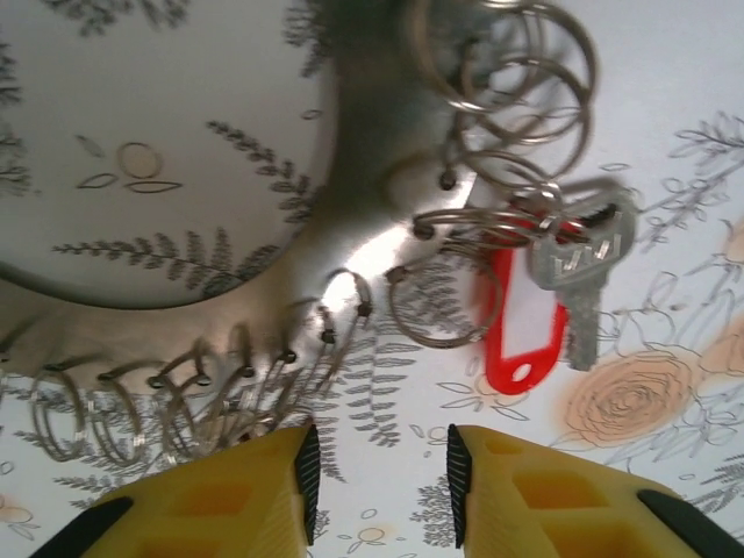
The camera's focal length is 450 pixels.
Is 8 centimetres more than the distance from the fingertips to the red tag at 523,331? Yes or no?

Yes.

